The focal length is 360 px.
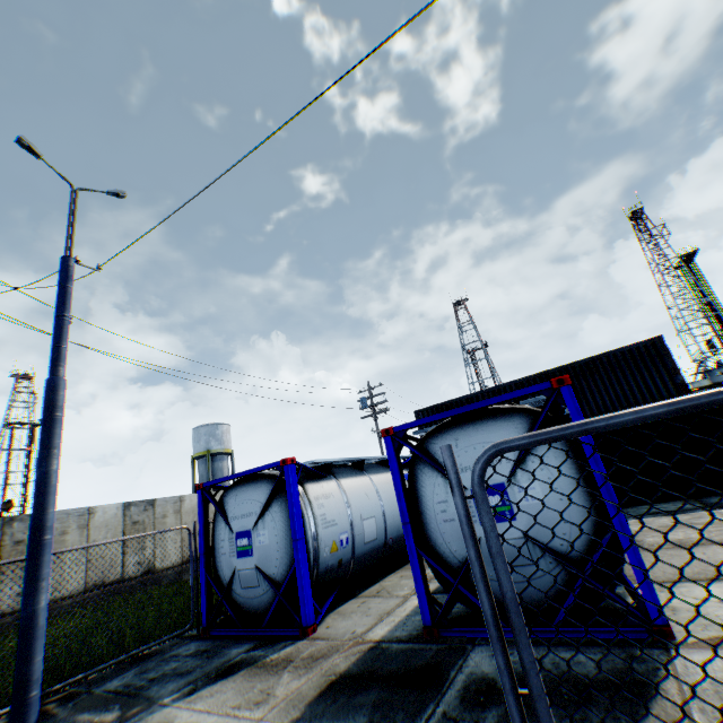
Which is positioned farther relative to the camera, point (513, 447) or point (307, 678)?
point (307, 678)

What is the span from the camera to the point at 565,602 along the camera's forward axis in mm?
4453

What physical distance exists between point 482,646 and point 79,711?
5712 mm

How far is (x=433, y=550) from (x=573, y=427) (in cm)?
475

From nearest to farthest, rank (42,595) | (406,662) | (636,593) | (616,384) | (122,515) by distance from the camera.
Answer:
(636,593) < (406,662) < (42,595) < (122,515) < (616,384)

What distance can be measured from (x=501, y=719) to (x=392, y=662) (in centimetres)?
180

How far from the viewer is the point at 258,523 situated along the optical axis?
7336mm

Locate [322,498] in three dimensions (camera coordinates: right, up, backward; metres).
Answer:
(-0.84, -2.97, -7.82)

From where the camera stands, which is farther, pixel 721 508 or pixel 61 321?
pixel 721 508

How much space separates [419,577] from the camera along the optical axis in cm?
541

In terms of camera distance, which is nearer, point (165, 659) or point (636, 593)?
point (636, 593)

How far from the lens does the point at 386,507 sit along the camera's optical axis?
9703 millimetres

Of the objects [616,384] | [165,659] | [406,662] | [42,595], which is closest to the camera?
[406,662]

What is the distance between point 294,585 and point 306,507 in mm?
1368

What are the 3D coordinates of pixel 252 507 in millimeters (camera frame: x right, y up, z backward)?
(-2276, -3054, -7547)

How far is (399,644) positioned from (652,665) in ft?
9.82

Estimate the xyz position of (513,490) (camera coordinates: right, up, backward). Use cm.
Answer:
(208, -177, -496)

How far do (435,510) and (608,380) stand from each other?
15179 mm

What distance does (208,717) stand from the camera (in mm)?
4227

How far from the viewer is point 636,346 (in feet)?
53.5

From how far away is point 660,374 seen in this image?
1571 cm

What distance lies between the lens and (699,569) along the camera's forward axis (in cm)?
554

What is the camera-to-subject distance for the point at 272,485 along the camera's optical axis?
7.55m
